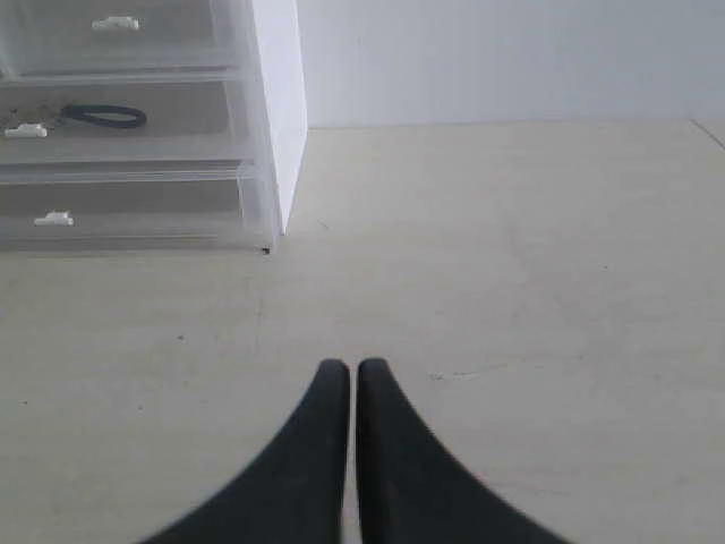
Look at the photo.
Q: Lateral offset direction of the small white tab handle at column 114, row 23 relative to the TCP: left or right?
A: Left.
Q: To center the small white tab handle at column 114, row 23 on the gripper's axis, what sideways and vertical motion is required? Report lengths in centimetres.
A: 15.8 centimetres to the left and 8.1 centimetres up.
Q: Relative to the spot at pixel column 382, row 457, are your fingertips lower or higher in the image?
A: Higher.
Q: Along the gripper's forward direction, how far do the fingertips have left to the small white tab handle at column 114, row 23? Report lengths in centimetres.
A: 30.0 centimetres.
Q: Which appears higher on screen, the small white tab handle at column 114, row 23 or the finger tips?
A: The small white tab handle at column 114, row 23.
